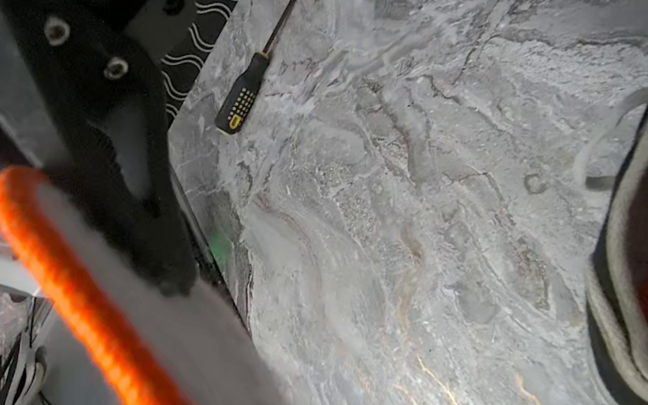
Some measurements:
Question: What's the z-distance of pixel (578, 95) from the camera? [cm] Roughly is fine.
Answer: Around 31 cm.

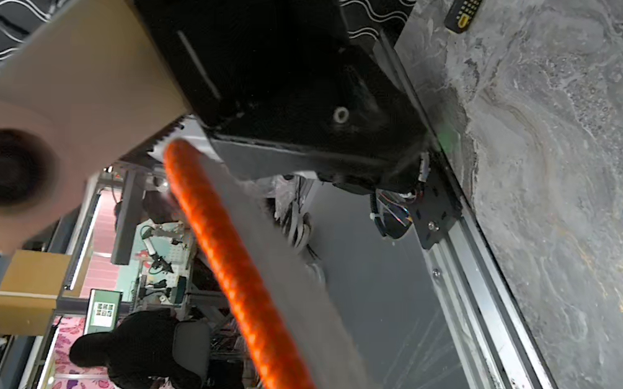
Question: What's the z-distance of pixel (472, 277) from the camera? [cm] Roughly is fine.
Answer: Around 42 cm.

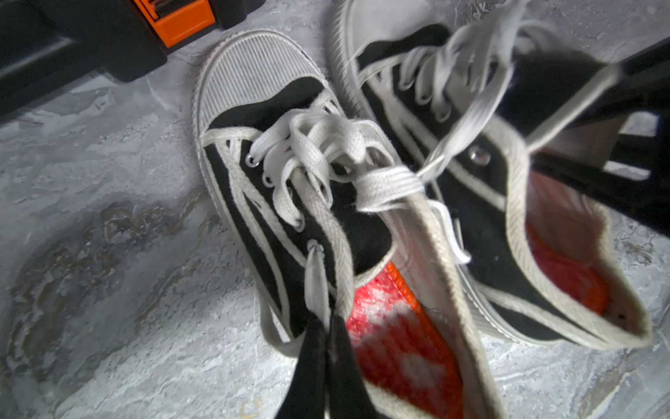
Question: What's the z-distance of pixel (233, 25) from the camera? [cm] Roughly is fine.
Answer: Around 18 cm.

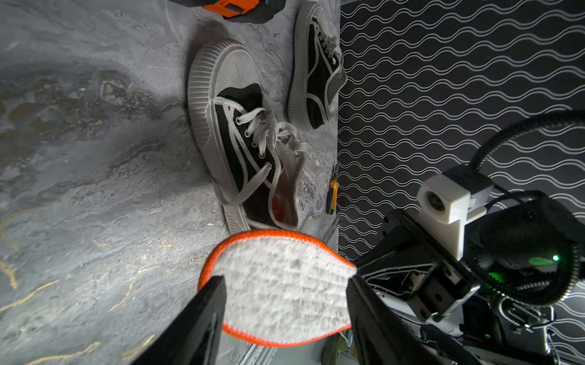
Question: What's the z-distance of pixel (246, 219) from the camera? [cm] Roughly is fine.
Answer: Around 25 cm.

